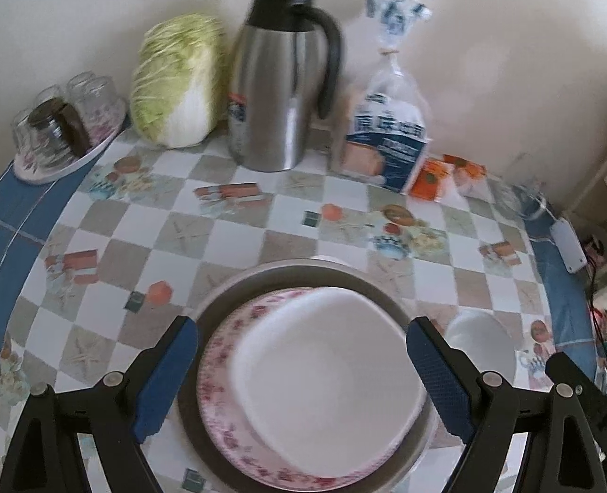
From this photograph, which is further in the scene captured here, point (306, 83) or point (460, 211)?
point (460, 211)

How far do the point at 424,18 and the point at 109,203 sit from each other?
52.9 cm

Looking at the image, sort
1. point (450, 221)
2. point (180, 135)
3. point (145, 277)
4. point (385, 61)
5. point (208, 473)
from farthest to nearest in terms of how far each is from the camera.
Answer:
1. point (450, 221)
2. point (180, 135)
3. point (385, 61)
4. point (145, 277)
5. point (208, 473)

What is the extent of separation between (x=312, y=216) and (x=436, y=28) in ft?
1.222

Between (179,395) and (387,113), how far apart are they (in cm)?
38.1

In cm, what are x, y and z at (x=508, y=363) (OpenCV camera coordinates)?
(23.6, 13.6, 24.8)

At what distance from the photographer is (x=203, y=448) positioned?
0.549 feet

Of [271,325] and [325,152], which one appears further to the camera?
[325,152]

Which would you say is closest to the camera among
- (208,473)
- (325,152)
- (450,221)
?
(208,473)

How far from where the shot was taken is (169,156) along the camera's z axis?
0.409m

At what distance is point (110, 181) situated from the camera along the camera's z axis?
0.363 meters

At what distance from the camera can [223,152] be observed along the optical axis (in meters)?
0.432

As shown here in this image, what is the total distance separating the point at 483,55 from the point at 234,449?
62.3 centimetres

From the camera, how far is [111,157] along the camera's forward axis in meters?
0.389

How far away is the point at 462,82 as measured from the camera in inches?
15.44

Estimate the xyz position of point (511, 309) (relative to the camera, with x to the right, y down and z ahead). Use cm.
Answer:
(31.6, 9.6, 34.7)

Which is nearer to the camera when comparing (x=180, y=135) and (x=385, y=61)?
(x=385, y=61)

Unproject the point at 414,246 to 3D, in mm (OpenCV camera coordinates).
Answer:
(155, 1, 381)

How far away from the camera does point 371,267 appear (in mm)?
353

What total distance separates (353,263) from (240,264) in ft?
0.448

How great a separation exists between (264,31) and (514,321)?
0.515 metres

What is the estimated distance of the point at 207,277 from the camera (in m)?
0.312

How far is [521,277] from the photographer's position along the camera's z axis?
38.2cm
